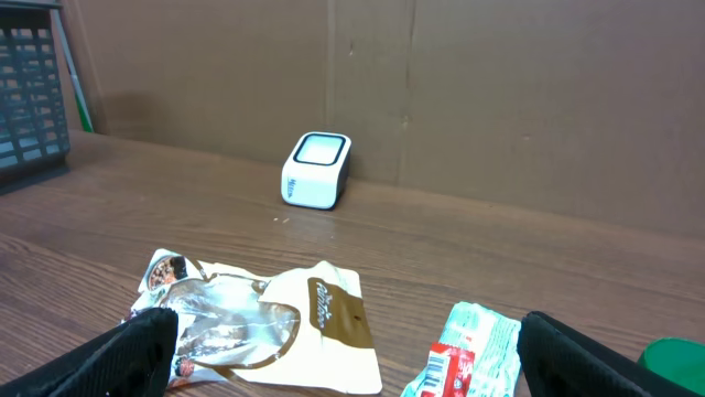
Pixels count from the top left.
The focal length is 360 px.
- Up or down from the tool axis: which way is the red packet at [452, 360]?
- Down
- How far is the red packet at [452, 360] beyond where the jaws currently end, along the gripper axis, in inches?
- Roughly 5.1 in
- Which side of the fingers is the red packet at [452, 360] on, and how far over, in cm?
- Right: 8.0 cm
